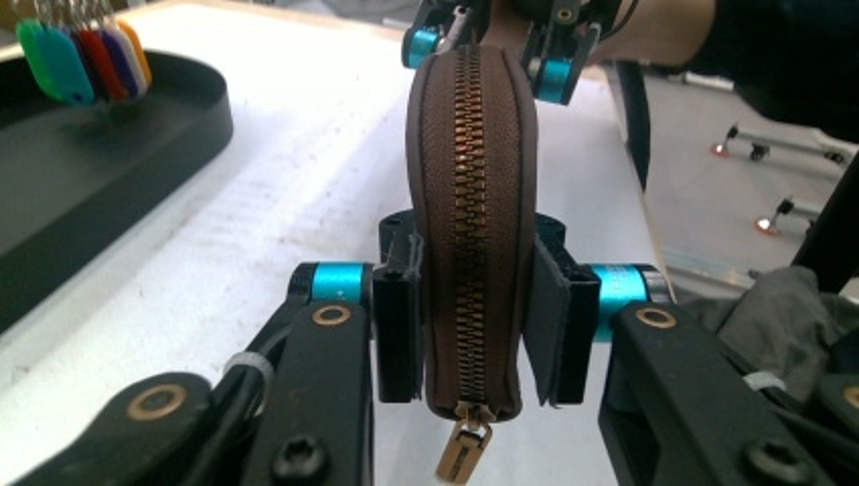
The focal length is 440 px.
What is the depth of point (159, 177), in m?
0.238
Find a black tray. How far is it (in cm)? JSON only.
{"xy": [96, 160], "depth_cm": 26.6}
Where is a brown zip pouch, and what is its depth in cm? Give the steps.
Pixel: (473, 114)
Edges: (472, 47), (472, 432)
Span in pixels = 432 - 47 = 385 px
True span ≈ 8.4 cm
Depth = focal length × true span / span in pixels = 440 × 8.4 / 385 = 9.6 cm
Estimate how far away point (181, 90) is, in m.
0.333
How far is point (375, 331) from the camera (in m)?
0.081
